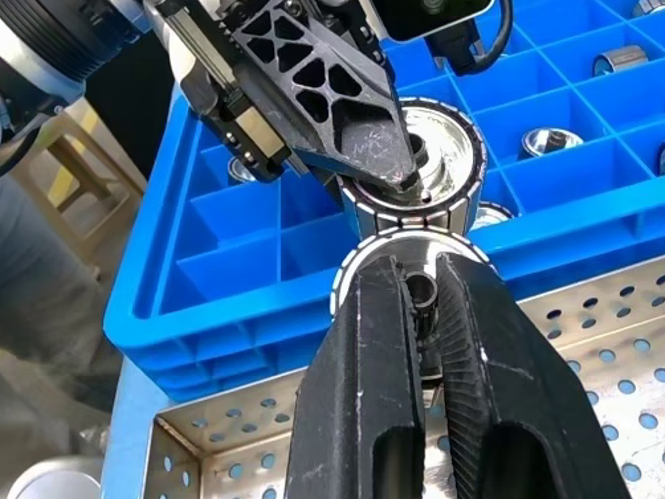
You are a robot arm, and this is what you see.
> How far is the spot at (239, 335) from me, looking through this camera? Roughly is fine.
21 cm
> Okay, how far behind the spot at (604, 339) does the spot at (0, 430) sit? Roughly is fine.
46 cm
> Could you work out the distance between the spot at (247, 313) and the spot at (281, 242)? Roughly is fine.
6 cm
> If you measured from the camera, how much farther would the spot at (199, 283) be than the spot at (247, 313)? Roughly is fine.
7 cm
> How much more distant than the spot at (416, 368) is the spot at (281, 242)? Roughly is fine.
18 cm
> How far is it from the spot at (604, 339) over to the spot at (416, 368)? Roughly is fine.
18 cm
